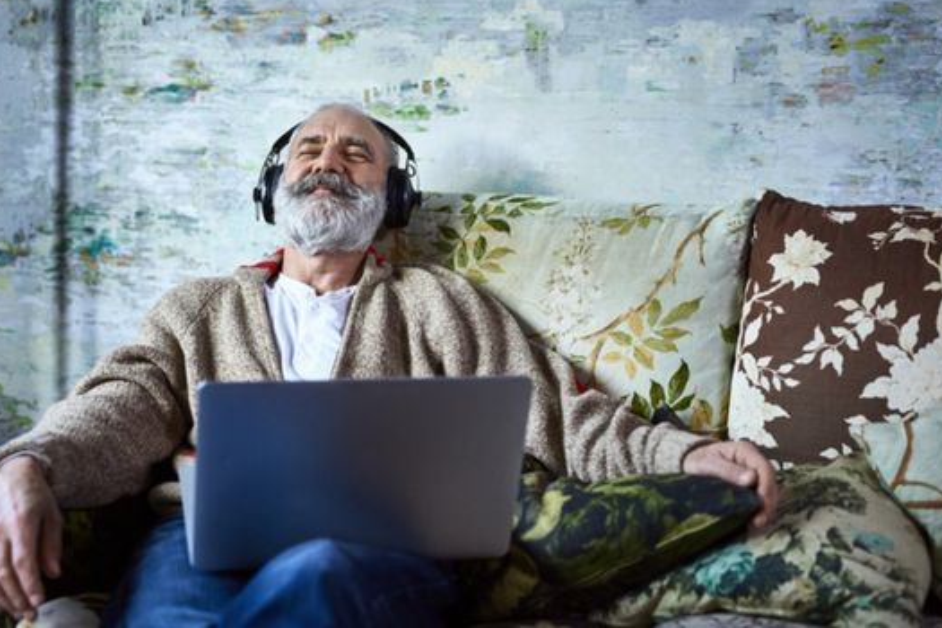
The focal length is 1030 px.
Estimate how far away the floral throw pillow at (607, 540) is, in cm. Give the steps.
Endpoints: (471, 617), (755, 493)
Actual span ~ 35.7 cm
Span in pixels = sqrt((755 - 471)**2 + (617 - 493)**2) = 310 px
Depth = focal length * actual span / span in pixels = 1030 * 35.7 / 310 = 118.6 cm
